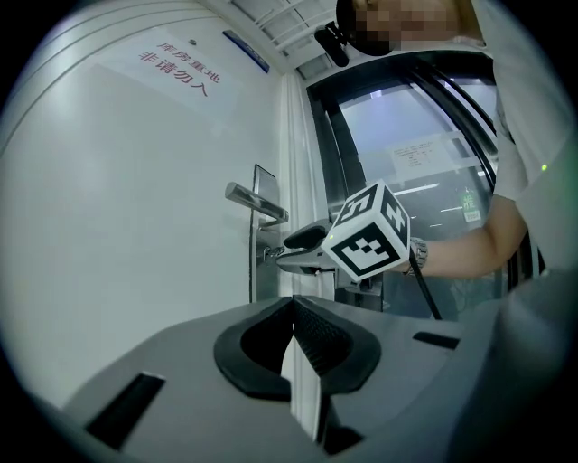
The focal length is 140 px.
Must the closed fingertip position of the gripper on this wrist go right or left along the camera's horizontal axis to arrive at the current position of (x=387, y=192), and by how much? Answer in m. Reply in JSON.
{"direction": "right", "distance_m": 0.095}

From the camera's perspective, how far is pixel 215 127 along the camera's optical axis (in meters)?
0.211

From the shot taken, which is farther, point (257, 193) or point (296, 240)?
point (257, 193)

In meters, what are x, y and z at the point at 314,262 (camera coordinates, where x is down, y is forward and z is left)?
(0.044, 0.179, -0.035)

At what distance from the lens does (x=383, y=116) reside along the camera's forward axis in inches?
23.88

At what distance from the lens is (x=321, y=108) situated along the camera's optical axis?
0.746 meters

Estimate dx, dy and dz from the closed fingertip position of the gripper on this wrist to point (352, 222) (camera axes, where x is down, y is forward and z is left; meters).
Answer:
(-0.061, 0.009, -0.050)

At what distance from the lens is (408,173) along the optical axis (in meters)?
0.511

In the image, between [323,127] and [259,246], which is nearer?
[259,246]

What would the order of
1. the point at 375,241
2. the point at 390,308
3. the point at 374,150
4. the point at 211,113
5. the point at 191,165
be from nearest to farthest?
1. the point at 375,241
2. the point at 191,165
3. the point at 211,113
4. the point at 390,308
5. the point at 374,150

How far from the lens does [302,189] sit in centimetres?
38.1

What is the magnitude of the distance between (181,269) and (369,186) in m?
0.254

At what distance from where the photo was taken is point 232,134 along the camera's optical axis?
0.245 meters

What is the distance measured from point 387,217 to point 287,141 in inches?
15.83

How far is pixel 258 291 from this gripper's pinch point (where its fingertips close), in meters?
0.154

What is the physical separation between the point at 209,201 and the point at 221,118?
19.4 centimetres

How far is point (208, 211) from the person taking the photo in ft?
0.626

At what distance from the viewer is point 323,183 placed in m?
0.616

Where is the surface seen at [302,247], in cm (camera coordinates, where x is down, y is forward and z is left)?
(3.2, 25.3, -2.4)

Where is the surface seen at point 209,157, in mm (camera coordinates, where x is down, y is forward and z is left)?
(-125, 200, 136)

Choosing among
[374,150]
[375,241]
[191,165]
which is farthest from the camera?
[374,150]

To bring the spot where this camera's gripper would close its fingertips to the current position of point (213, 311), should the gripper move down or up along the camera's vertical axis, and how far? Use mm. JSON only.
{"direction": "down", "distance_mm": 65}

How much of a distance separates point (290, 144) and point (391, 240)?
41.2 cm

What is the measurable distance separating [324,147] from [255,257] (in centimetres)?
72.5

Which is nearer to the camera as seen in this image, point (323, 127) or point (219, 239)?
point (219, 239)

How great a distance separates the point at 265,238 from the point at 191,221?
0.139m

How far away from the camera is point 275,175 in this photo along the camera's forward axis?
346 millimetres
